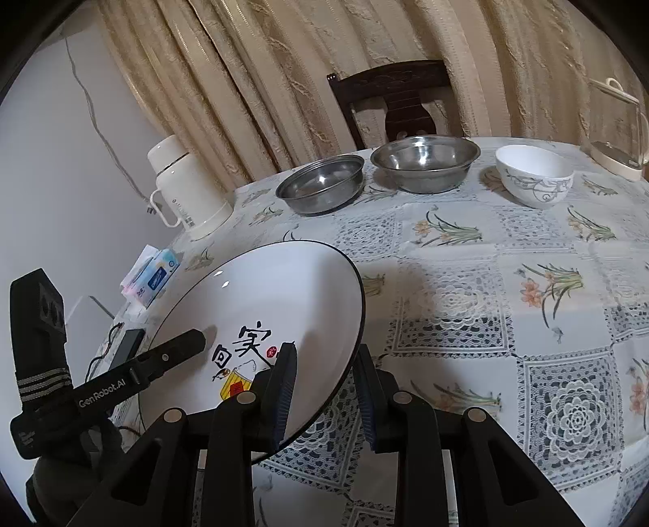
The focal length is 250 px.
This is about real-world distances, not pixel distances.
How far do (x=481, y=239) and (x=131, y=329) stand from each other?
57.8cm

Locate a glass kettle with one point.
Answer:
(616,125)

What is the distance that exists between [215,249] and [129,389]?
1.242ft

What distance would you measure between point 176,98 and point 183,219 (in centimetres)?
76.0

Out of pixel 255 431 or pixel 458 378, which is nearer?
pixel 255 431

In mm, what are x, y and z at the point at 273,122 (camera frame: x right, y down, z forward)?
(-182, -563, 715)

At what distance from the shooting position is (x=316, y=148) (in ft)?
2.48

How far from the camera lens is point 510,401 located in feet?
0.39

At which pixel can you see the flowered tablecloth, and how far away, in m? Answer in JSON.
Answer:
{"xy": [486, 324], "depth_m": 0.163}

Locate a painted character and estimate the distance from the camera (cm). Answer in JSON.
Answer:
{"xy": [251, 338], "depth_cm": 17.5}

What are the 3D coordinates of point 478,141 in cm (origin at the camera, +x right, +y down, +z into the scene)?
(31.1, -29.5, 37.7)

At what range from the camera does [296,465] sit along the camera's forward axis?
0.14 m

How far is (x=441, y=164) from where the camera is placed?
33.1 cm

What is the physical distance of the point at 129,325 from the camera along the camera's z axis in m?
0.39

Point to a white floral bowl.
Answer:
(533,174)

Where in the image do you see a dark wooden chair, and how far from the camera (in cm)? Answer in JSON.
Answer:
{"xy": [398, 101], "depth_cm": 58.0}

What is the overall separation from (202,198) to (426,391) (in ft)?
1.77

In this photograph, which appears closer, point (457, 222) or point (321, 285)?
point (321, 285)

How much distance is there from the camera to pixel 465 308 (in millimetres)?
180

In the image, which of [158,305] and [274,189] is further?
[274,189]

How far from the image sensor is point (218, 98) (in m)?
0.65

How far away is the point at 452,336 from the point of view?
0.17m
